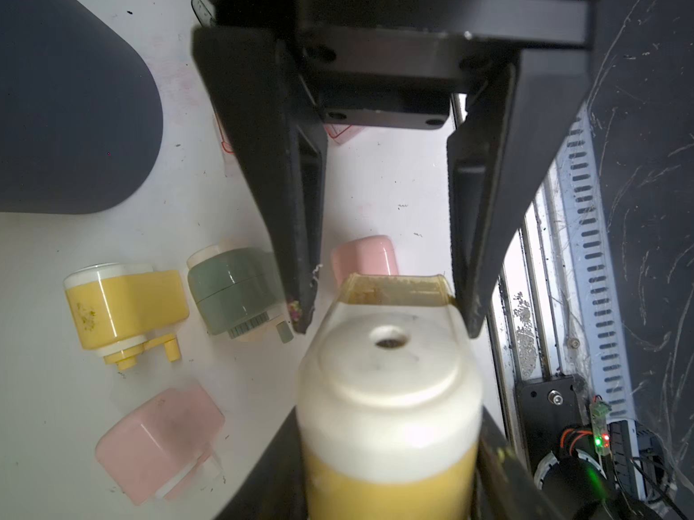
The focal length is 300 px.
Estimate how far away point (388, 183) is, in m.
0.32
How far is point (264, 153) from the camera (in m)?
0.08
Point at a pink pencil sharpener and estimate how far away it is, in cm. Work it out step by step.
Location: (154, 450)
Opposite edges: (137, 408), (193, 476)
Size in the image = √((193 - 137)² + (476 - 408)²) = 88 px
Real size ≈ 7.6 cm
Depth = focal length × real size / size in the image = 300 × 7.6 / 88 = 25.9 cm
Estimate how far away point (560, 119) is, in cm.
7.2
